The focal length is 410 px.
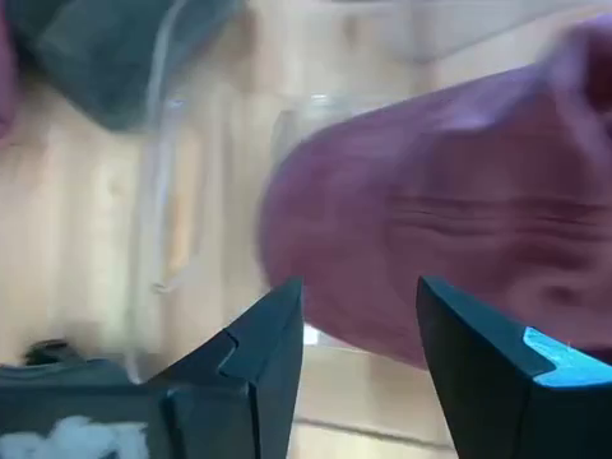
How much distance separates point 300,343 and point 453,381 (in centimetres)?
3.4

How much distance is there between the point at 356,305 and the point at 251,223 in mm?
105

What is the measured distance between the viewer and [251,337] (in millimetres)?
73

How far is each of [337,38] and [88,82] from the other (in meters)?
0.15

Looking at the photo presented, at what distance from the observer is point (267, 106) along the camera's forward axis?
0.26 meters

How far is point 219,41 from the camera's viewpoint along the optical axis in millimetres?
268

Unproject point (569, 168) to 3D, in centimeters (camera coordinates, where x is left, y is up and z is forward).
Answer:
(-7.5, 1.7, 11.3)

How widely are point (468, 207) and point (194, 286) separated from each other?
0.18 metres

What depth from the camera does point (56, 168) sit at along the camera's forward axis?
0.29 metres

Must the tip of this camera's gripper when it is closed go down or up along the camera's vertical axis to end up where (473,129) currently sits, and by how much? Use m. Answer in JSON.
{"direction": "up", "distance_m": 0.050}

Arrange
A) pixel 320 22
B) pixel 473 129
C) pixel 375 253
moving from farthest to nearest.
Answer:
pixel 320 22 → pixel 375 253 → pixel 473 129

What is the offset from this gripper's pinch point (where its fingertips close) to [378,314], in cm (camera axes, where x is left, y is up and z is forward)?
(-1.2, -1.5, 5.7)

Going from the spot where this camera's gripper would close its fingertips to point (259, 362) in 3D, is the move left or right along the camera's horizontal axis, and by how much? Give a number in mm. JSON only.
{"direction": "left", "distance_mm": 24}

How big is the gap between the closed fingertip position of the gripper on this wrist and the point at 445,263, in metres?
0.04

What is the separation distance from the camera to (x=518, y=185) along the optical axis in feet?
0.40

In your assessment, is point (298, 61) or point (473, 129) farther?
point (298, 61)

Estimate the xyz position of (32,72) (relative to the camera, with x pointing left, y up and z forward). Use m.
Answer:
(0.183, 0.105, 0.287)

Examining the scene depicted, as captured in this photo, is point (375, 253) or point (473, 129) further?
point (375, 253)

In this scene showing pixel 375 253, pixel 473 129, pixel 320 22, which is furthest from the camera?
pixel 320 22

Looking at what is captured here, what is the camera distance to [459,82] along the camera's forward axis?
0.23m

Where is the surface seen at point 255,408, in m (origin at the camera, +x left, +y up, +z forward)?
(0.007, -0.027, 0.062)

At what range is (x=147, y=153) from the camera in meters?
0.28

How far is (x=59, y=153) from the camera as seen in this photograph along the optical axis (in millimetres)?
292

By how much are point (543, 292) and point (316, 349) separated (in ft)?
0.47

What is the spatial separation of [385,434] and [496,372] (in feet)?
0.61

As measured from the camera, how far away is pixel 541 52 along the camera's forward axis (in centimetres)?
21.9

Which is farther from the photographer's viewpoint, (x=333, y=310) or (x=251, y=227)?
(x=251, y=227)
